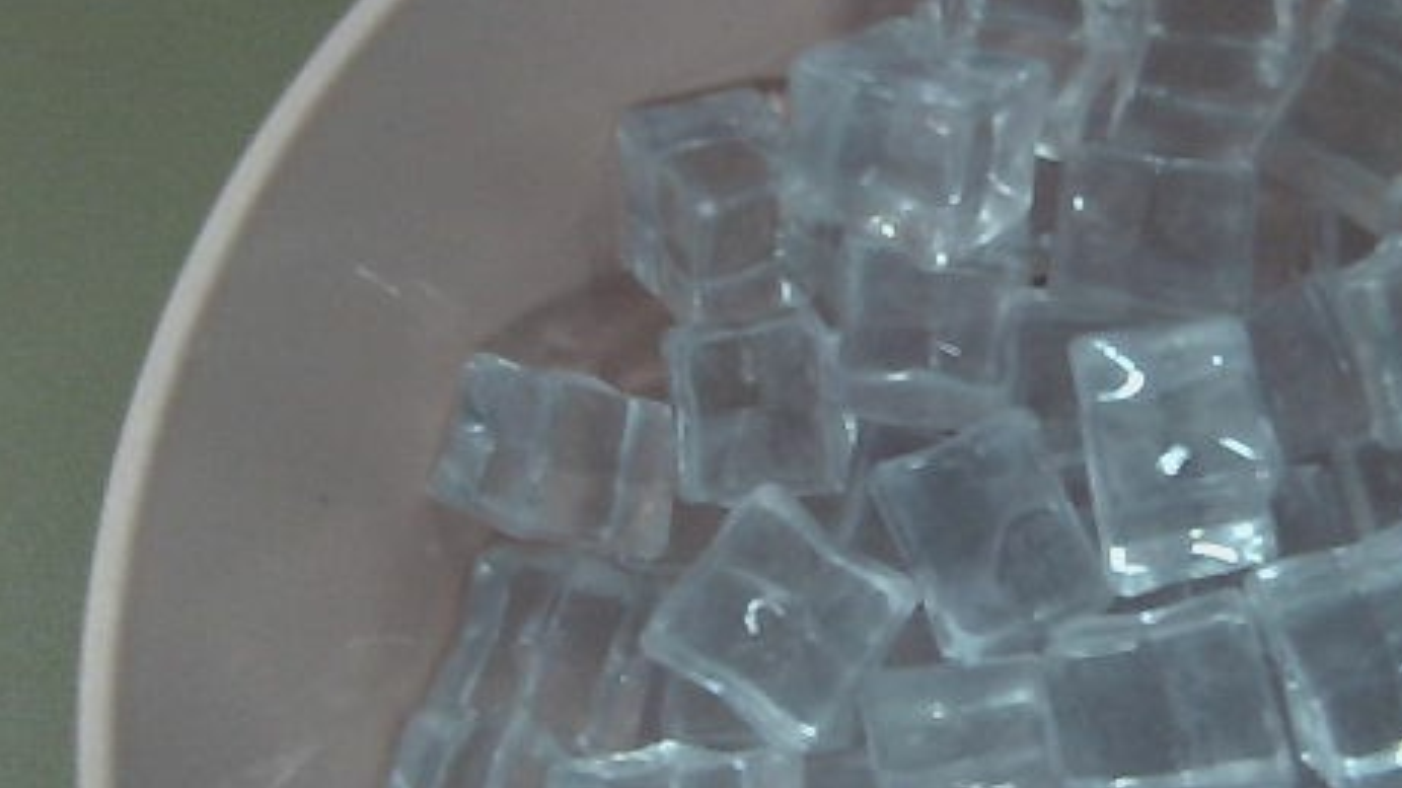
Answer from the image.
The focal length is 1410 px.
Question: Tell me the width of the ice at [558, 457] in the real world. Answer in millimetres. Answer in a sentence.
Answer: The span of the ice at [558, 457] from edge to edge is 27 millimetres.

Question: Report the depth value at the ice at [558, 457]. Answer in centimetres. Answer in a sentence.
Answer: The ice at [558, 457] appears at a camera distance of 17.1 centimetres.

